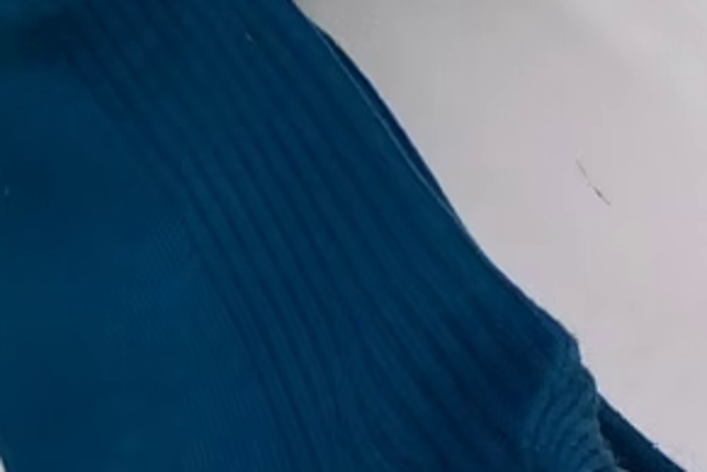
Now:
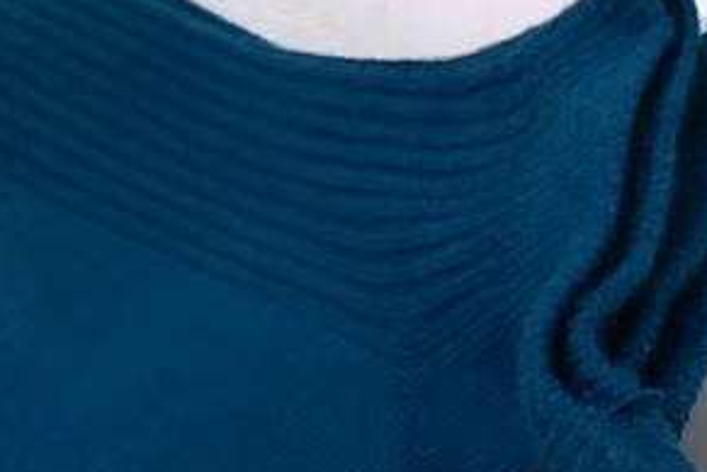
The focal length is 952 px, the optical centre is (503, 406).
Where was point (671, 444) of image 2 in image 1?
on the gripper
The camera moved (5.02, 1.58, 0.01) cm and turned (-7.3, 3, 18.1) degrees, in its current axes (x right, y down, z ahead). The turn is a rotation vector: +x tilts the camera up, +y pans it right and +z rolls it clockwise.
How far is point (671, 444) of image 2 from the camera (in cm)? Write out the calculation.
In image 1: it moves with the camera, so can't triangulate
Estimated depth ≈ 7.5 cm
